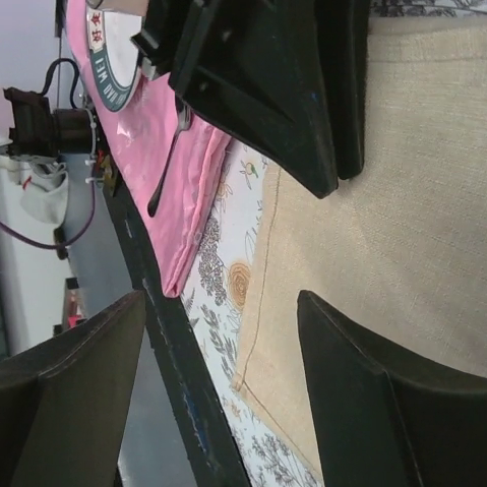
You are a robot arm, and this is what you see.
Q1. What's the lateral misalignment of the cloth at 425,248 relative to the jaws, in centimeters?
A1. 8.5 centimeters right.

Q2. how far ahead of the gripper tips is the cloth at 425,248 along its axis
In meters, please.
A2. 0.026 meters.

